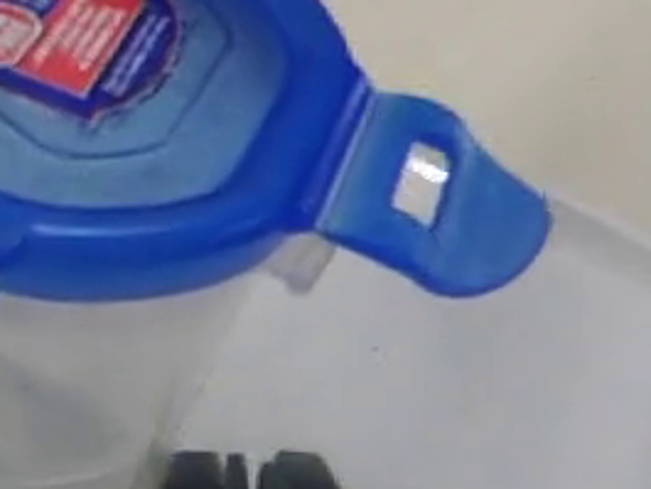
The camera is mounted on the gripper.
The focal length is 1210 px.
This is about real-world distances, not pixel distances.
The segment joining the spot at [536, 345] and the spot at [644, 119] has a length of 163 mm.
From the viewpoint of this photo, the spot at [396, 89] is 482 mm away.
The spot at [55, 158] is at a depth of 128 mm.
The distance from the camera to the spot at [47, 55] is 141 mm.
